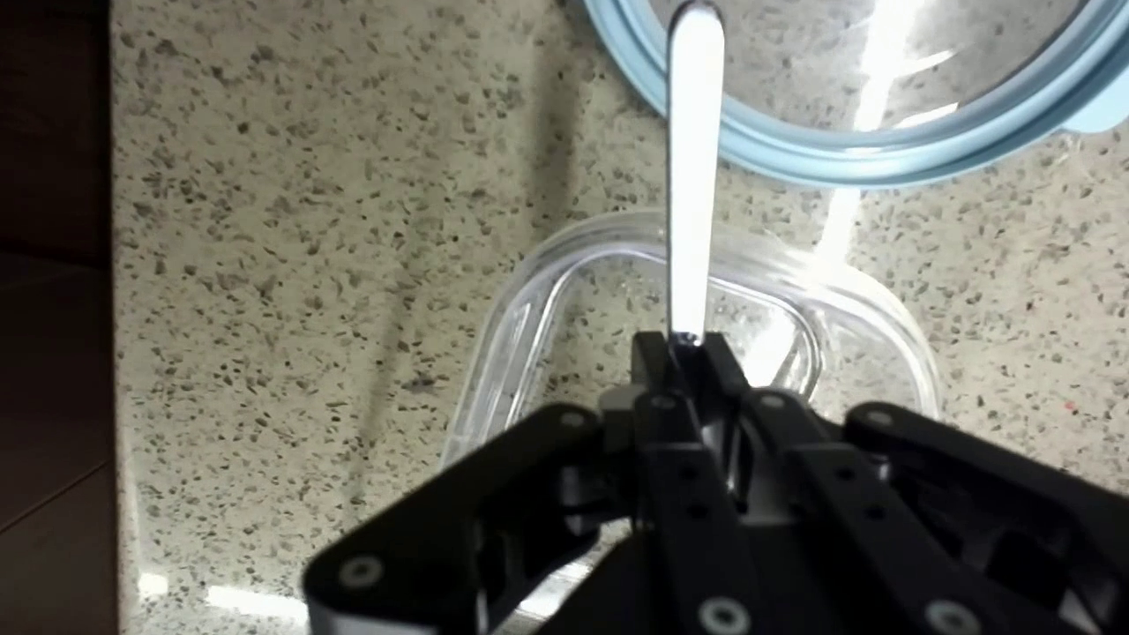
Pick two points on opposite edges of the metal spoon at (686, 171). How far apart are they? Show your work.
Real span ≈ 1.1 cm
Edges: (666, 171), (716, 171)
Span in the image = 716 − 666 = 50 px
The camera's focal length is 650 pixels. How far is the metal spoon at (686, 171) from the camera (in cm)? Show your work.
Depth = focal length × real span / span in the image = 650 × 1.1 / 50 = 14.3 cm
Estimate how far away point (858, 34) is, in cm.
20.5
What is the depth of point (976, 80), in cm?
20.7
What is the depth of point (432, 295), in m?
0.234
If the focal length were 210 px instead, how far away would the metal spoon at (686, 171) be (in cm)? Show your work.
Depth = focal length × real span / span in the image = 210 × 1.1 / 50 = 4.6 cm
